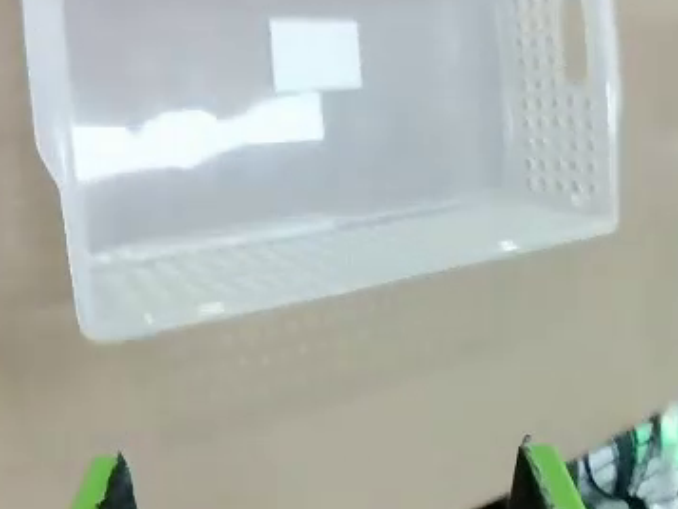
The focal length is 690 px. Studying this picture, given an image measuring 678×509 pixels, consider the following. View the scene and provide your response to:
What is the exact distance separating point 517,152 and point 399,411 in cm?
17.0

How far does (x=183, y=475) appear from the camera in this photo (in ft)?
1.101

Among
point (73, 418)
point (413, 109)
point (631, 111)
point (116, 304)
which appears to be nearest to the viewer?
point (116, 304)

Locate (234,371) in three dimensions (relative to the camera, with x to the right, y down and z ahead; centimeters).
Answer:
(-5.2, 5.9, 34.1)

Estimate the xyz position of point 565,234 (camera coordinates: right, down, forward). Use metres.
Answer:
(0.116, -0.010, 0.339)

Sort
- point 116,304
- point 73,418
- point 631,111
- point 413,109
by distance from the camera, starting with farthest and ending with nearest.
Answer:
point 631,111 > point 413,109 > point 73,418 > point 116,304

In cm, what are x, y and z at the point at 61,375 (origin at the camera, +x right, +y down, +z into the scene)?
(-12.9, 5.6, 30.0)

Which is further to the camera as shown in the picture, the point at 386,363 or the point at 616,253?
the point at 616,253

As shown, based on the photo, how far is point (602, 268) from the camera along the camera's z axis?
0.465m

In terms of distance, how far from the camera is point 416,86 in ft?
1.214

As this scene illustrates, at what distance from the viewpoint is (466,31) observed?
38.1 cm

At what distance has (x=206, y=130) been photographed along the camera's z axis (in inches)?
12.50

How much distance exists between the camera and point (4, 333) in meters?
0.285

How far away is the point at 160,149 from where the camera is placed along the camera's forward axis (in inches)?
12.14

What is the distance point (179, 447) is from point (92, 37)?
0.204m

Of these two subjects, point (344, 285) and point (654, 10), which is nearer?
point (344, 285)

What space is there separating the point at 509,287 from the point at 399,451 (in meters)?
0.122

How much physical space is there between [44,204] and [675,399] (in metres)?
0.515

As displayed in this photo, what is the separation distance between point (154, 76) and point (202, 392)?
0.155 metres

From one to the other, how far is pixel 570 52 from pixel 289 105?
0.163 meters

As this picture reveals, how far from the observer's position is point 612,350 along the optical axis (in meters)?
0.484

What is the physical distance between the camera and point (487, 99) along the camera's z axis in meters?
0.394

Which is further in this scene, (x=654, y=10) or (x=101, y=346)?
(x=654, y=10)
